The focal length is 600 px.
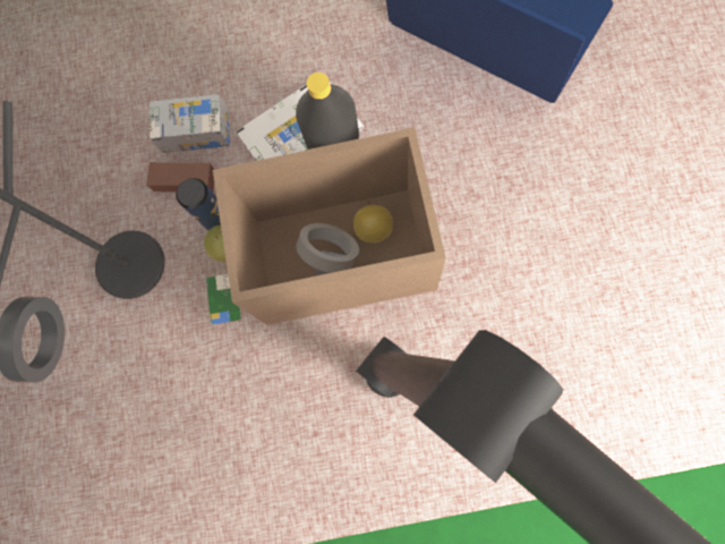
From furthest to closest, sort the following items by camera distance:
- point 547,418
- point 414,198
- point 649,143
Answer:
1. point 649,143
2. point 414,198
3. point 547,418

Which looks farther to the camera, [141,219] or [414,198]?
[141,219]

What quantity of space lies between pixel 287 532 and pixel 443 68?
33.87 inches

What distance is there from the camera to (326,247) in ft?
3.50

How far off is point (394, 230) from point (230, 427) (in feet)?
1.44

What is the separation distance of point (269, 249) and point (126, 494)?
471 mm

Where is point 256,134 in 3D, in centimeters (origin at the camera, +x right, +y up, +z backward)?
(-19.6, 25.5, -111.8)

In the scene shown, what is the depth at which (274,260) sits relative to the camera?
106.8 cm

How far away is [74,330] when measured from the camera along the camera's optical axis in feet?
3.50

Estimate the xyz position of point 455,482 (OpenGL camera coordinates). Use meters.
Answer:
(0.149, -0.336, -0.966)

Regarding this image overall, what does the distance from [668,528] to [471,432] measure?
11.7cm

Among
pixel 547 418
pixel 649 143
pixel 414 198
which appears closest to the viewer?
pixel 547 418

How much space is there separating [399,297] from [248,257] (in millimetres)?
266

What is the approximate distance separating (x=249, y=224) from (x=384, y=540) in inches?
40.85

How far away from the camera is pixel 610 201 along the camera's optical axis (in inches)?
41.53

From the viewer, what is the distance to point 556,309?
1018 millimetres

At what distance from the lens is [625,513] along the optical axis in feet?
1.03

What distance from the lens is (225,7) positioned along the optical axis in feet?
3.93

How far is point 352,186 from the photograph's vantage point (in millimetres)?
1012

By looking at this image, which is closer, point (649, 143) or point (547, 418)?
point (547, 418)

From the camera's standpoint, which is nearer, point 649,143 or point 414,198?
point 414,198

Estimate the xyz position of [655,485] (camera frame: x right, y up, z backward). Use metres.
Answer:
(0.779, -0.568, -1.609)

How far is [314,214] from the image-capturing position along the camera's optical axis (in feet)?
3.55
